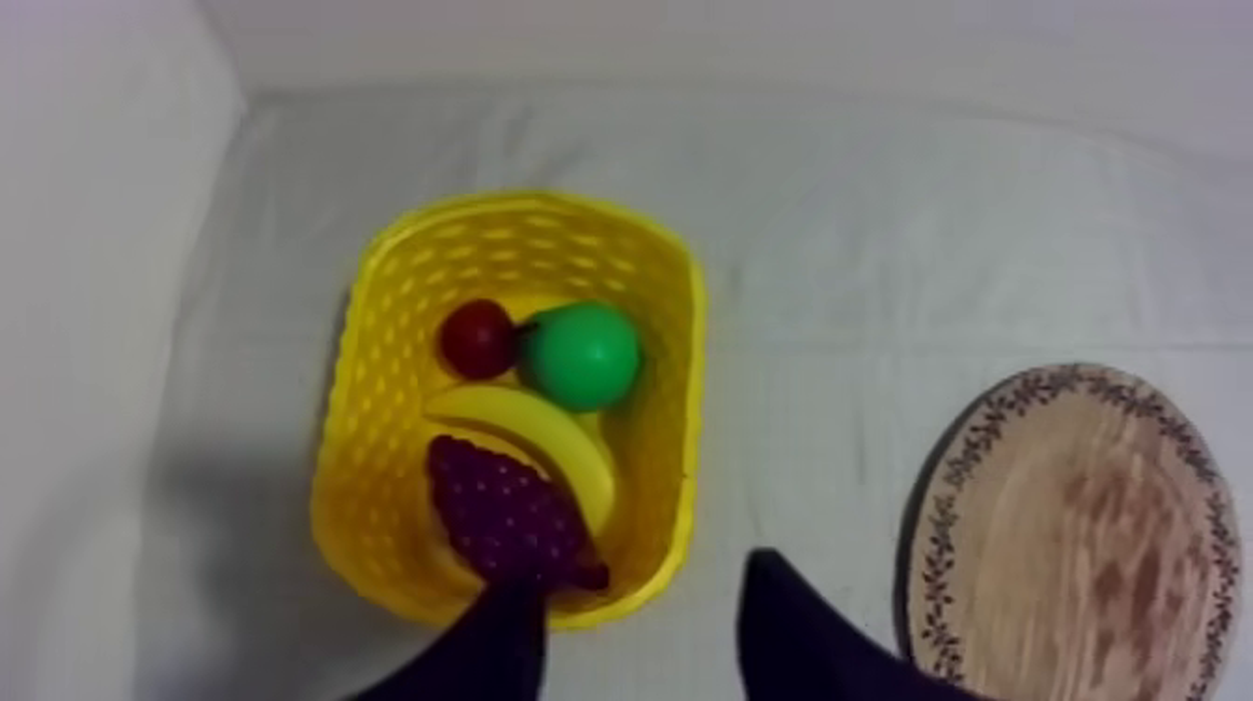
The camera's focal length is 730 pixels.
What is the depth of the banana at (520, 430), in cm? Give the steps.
Real size ~ 11.8 cm
Opposite edges: (459, 386), (614, 499)
Apparent size = sqrt((614 - 459)**2 + (499 - 386)**2) = 192 px
Depth = focal length * real size / apparent size = 730 * 11.8 / 192 = 44.9 cm
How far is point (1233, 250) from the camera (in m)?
0.501
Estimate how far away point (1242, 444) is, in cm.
44.2
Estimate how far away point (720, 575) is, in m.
0.436
